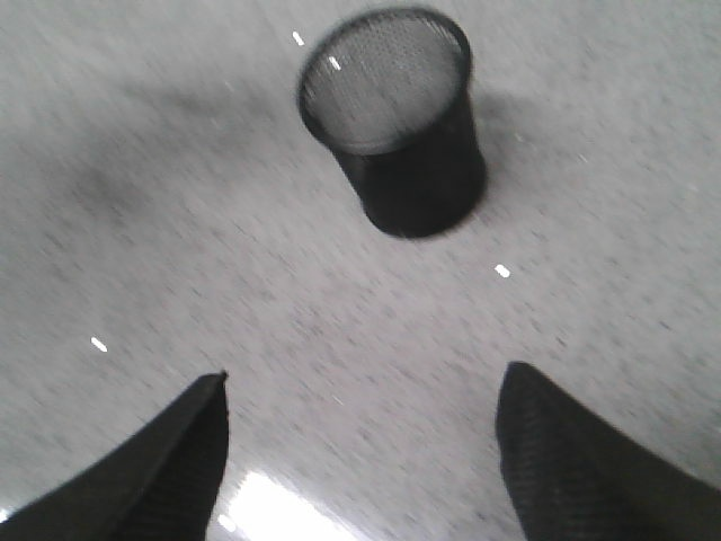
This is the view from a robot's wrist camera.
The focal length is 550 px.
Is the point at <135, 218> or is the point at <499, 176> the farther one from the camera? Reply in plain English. Probably the point at <135, 218>.
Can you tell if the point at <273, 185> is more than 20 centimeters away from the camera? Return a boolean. True
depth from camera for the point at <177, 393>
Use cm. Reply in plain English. Roughly 34.4 centimeters.
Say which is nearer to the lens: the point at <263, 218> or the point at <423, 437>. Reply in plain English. The point at <423, 437>, by the look of it.
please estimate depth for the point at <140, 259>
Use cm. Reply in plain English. Close to 40.1 centimeters.
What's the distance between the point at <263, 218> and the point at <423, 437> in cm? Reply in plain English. Somewhere around 18.5 centimeters.
